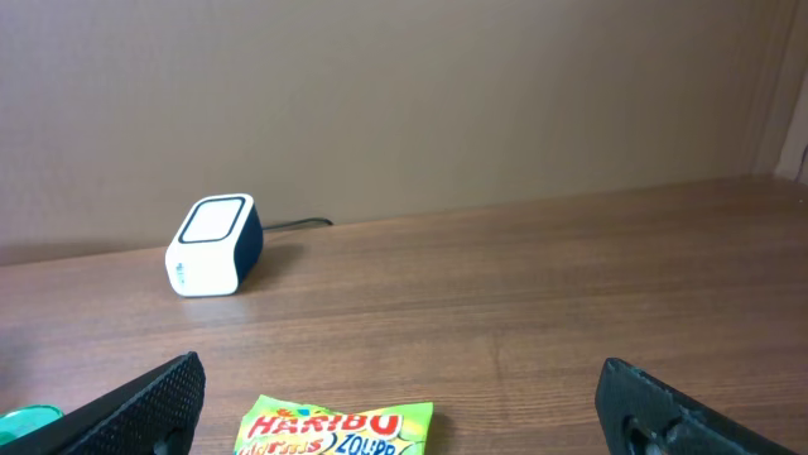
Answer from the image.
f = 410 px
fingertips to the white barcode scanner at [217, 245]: 44.2 centimeters.
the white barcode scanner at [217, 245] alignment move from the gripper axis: 21.8 centimeters to the left, 15.0 centimeters down.
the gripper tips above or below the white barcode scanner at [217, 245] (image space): Below.
